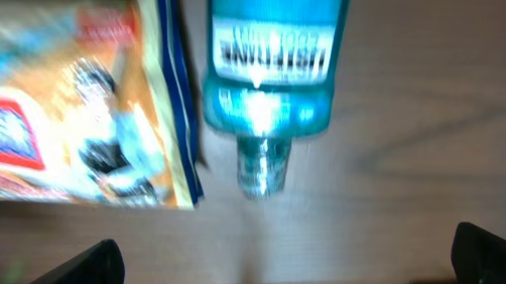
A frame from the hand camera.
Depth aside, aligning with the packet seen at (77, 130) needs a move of 9.6 centimetres left and 1.1 centimetres up.
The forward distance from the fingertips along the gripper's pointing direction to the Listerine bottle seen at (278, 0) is 7.5 centimetres.
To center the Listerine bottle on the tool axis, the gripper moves 0.0 centimetres right and 6.8 centimetres up.
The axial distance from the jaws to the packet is 7.1 centimetres.
